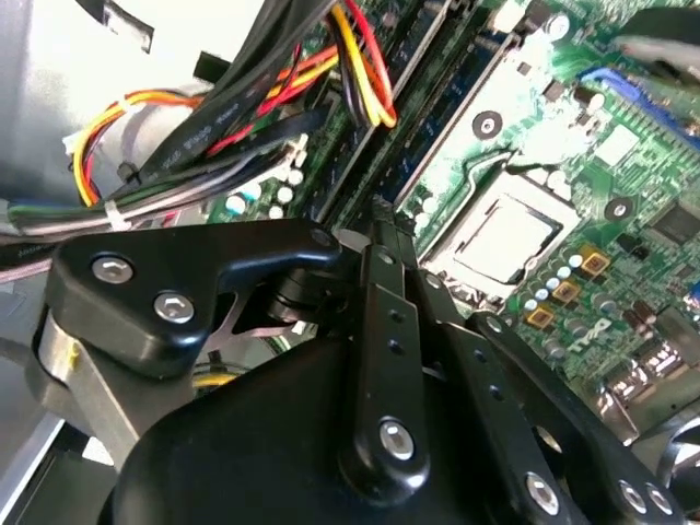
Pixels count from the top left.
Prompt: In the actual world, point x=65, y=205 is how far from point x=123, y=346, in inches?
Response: roughly 6.7 in

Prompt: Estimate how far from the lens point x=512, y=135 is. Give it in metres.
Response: The camera is 0.168 m from point x=512, y=135.

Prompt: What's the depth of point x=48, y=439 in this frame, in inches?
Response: Estimated at 6.5 in.

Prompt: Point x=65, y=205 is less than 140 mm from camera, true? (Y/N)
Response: N

